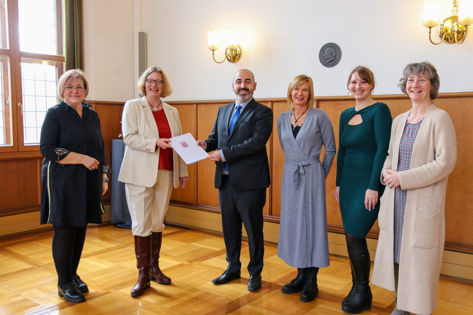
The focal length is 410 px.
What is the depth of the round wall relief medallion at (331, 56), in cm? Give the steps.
Edges: (330, 42), (330, 67)
True span ≈ 25.9 cm
Span in the image = 67 - 42 = 25 px
Depth = focal length * true span / span in the image = 410 * 25.9 / 25 = 424.8 cm
